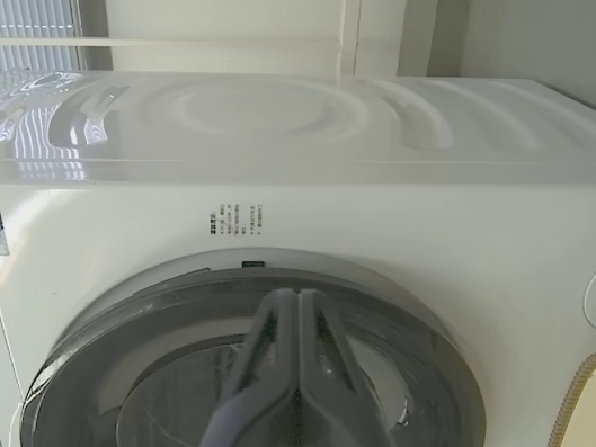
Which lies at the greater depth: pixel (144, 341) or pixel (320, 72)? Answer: pixel (320, 72)
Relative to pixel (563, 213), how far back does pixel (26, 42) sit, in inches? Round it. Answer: 24 inches
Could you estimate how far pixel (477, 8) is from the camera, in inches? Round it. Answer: 43 inches
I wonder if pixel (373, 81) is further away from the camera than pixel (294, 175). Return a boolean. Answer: true
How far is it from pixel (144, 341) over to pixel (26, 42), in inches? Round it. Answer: 35 inches
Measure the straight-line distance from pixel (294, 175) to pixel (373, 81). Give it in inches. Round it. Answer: 13 inches
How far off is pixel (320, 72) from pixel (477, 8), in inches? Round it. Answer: 13 inches
